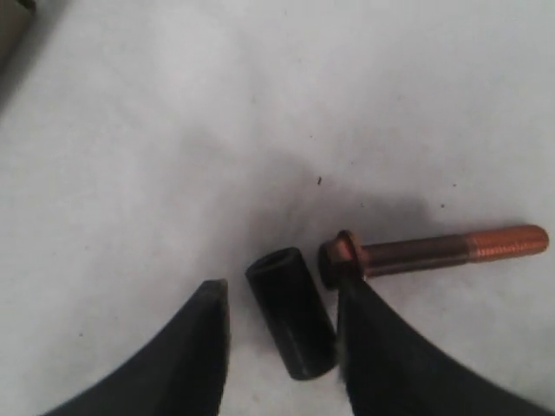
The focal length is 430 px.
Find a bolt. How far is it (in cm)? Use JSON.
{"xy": [375, 260], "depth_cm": 12.8}
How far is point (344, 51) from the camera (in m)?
0.13
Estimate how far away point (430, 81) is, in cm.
13.6
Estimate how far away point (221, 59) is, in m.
0.13
